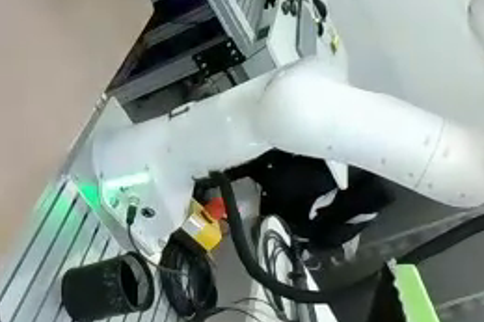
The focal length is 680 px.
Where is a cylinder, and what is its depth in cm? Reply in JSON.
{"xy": [114, 287], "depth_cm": 86.4}
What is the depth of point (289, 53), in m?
2.184
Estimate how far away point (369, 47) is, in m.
3.777
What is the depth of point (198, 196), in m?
1.168
